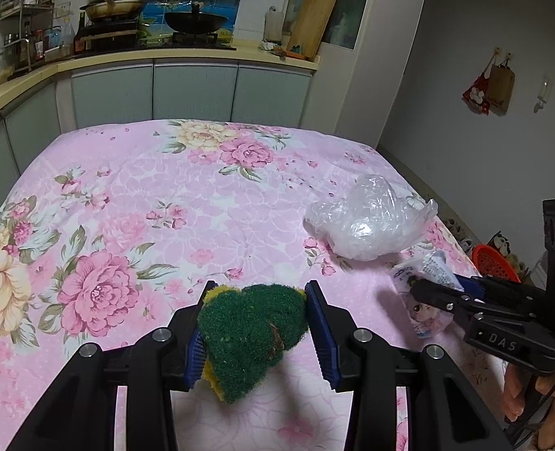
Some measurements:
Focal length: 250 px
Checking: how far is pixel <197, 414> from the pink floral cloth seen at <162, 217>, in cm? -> Roughly 18.2 cm.
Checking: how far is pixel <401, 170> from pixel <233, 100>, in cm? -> Roughly 186.0 cm.
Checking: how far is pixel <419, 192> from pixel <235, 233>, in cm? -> Roughly 229.4 cm.
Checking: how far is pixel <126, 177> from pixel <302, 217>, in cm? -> Roughly 21.5 cm.
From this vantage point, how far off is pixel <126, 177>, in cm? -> It's roughly 25.7 cm from the lens.
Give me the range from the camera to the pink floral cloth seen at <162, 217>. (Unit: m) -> Roughly 0.231 m from the viewpoint.
